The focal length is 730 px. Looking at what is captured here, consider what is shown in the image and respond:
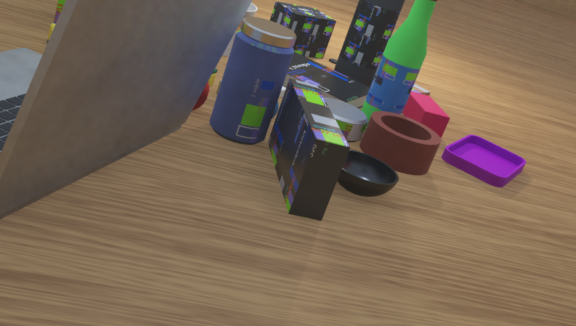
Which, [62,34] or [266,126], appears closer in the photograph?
[62,34]

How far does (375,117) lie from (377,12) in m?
0.312

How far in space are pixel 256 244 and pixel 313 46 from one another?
767 millimetres

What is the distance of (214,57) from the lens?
83.0 cm

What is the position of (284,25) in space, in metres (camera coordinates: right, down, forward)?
(-0.007, -0.258, 1.363)

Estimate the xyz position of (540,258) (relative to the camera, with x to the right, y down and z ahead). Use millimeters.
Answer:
(308, 117, 887)

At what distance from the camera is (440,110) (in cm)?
121.4

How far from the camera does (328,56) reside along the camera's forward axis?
1464 millimetres

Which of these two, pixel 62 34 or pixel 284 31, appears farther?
pixel 284 31

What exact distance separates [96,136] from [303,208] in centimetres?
23.3

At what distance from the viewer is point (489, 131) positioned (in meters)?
1.340

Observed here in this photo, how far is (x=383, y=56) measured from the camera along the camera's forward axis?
1086 millimetres

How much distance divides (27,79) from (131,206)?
26.1 cm

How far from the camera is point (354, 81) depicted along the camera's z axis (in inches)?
49.63

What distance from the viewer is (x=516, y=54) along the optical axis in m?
2.257

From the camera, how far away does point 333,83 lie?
1.211 m

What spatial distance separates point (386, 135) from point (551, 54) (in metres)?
1.739

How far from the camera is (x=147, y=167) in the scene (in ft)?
2.524

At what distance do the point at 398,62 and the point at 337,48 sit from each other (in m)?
0.502

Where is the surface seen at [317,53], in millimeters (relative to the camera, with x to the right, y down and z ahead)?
(58, -213, 1414)
